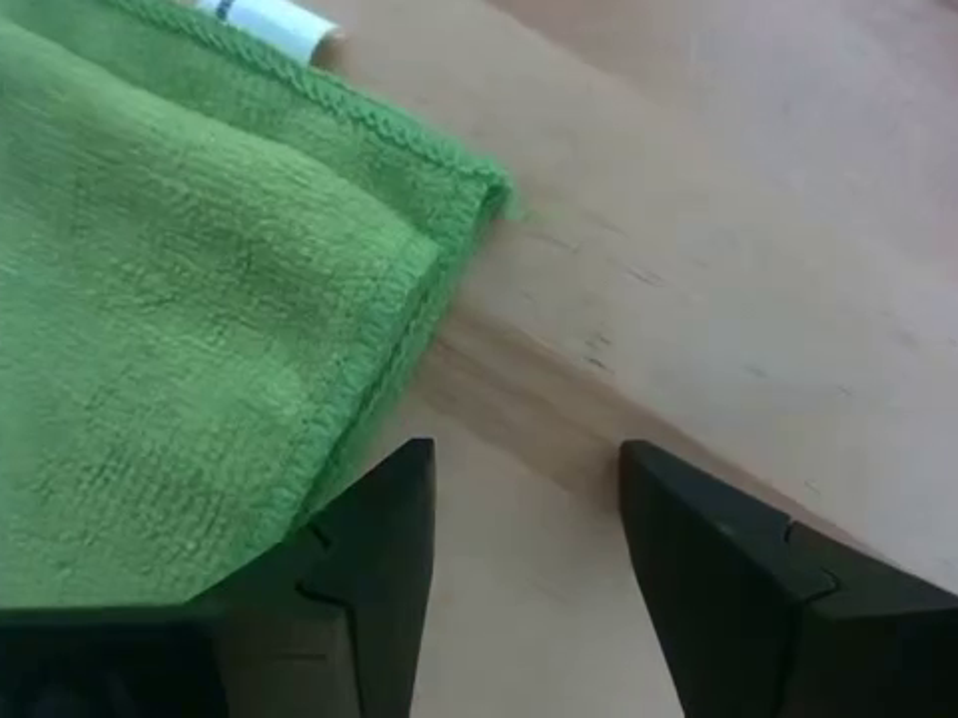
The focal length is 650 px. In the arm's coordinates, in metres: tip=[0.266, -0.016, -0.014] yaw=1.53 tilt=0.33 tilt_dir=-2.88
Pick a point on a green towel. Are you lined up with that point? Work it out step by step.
Green towel: pixel (162, 230)
Spot straight below the gripper: (545, 468)
Gap right in the picture ~ -0.061 m
Gap up in the picture ~ 0.040 m
Picture right, in the arm's axes = (cos(yaw), sin(yaw)) = (cos(1.53), sin(1.53)) = (0.041, 0.999)
Picture up, in the arm's axes = (-sin(yaw), cos(yaw)) = (-0.999, 0.041)
Move = gap right * picture right + gap up * picture up = -0.061 * (0.041, 0.999) + 0.040 * (-0.999, 0.041) = (-0.042, -0.059) m
Target = tip + move = (0.266, -0.016) + (-0.042, -0.059) = (0.224, -0.075) m
Length of the move = sqrt((-0.042)**2 + (-0.059)**2) = 0.072 m
Lined up (within 0.02 m)? 0.072 >= 0.02, so no
